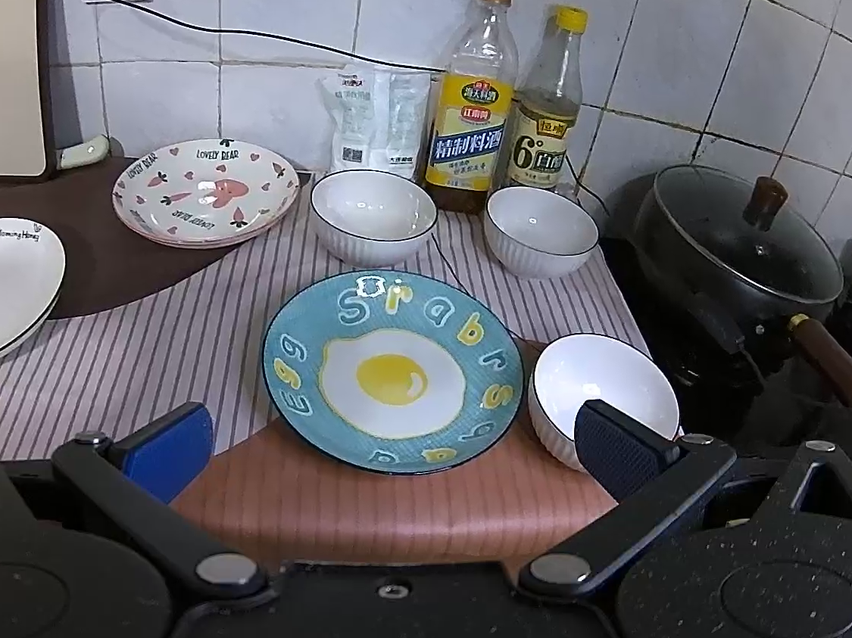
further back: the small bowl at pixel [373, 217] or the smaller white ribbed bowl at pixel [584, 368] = The small bowl
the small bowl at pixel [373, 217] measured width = 11.7 centimeters
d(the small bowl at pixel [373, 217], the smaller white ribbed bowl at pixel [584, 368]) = 26.0 centimeters
